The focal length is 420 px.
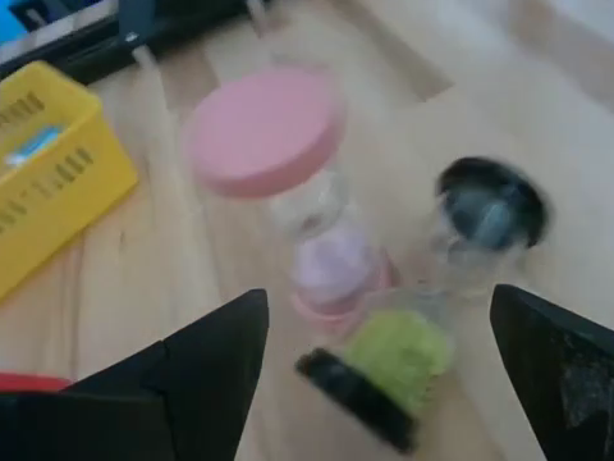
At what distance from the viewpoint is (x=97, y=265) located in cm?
24.5

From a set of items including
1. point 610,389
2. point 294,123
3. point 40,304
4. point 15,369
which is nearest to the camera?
point 610,389

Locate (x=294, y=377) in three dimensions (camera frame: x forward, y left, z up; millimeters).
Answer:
(171, 5, -60)

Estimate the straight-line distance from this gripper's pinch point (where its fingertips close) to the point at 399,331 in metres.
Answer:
0.03

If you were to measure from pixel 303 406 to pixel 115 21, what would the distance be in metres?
0.40

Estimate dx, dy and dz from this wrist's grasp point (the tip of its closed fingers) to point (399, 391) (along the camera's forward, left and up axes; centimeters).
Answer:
(1.4, -0.7, -2.8)

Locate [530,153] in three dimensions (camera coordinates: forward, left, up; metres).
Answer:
(0.196, -0.111, 0.039)

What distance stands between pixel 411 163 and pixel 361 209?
0.125ft

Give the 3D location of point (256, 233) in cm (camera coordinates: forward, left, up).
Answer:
(22.2, 2.6, -0.2)

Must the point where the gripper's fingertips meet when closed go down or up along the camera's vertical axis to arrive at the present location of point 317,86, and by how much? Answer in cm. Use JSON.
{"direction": "up", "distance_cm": 5.9}

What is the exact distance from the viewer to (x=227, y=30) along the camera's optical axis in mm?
369

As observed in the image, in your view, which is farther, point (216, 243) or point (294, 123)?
point (216, 243)

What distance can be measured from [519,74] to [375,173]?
0.10 metres

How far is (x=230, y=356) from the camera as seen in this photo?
0.266 ft

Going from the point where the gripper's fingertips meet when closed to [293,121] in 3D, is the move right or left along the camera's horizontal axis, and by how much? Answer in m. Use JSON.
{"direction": "left", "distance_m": 0.024}

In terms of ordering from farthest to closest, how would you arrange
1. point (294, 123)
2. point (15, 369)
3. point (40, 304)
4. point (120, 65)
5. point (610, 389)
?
point (120, 65) > point (40, 304) > point (15, 369) > point (294, 123) > point (610, 389)

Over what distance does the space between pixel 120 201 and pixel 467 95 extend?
222mm

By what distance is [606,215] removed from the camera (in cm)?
16.5

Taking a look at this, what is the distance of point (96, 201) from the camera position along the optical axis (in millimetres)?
261

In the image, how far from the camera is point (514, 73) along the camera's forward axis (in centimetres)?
23.1

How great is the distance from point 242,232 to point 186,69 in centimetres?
19.2

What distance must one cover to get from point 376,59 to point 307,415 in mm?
227

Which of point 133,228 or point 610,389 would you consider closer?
point 610,389

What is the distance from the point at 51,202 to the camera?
0.795ft

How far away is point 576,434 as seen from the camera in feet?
0.23

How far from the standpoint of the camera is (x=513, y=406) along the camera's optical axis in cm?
13.8

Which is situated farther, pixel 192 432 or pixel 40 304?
pixel 40 304
